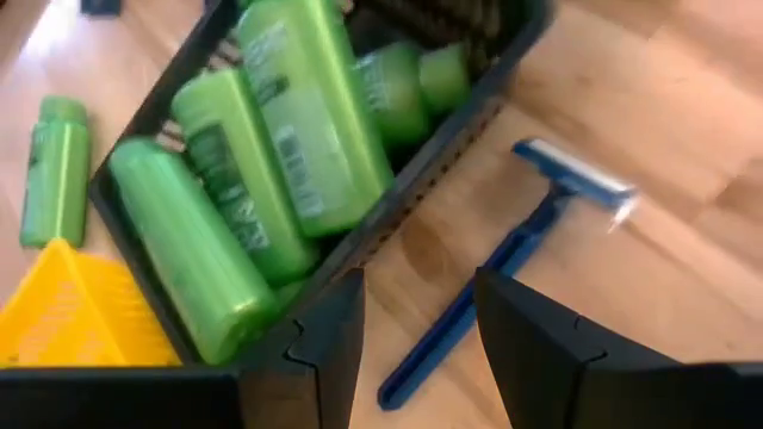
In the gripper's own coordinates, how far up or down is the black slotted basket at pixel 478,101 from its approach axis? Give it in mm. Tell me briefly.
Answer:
You'd move 48 millimeters up.
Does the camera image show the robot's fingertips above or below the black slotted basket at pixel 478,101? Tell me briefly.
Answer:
In the camera image, the robot's fingertips are below the black slotted basket at pixel 478,101.
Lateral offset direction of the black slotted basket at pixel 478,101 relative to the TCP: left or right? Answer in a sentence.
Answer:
The black slotted basket at pixel 478,101 is positioned to the gripper's right.
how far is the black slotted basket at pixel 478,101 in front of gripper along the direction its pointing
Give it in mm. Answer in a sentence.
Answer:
The fingertips would draw even with the black slotted basket at pixel 478,101 after a forward move of 8 millimeters.
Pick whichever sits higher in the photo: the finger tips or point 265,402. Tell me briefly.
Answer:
The finger tips are higher in the photo.
